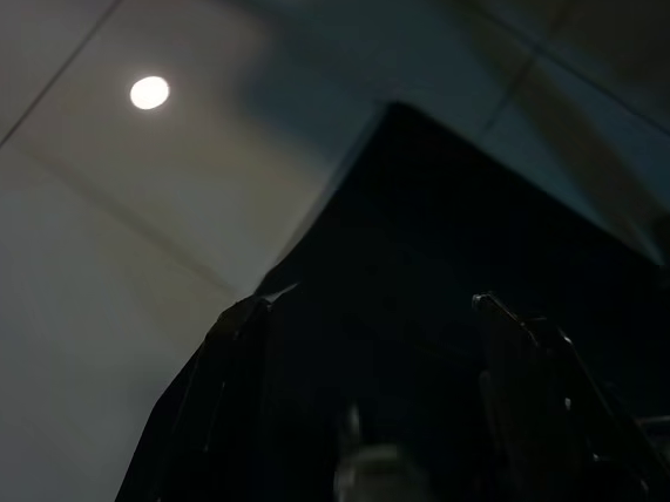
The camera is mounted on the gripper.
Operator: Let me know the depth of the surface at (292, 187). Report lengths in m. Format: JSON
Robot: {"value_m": 0.623}
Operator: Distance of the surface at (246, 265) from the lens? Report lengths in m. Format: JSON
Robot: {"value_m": 0.599}
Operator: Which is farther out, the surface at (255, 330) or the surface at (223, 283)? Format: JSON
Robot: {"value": "surface at (223, 283)"}
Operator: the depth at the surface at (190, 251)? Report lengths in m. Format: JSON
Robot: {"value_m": 0.599}
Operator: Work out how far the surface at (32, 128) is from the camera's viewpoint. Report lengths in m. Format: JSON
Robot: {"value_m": 0.634}
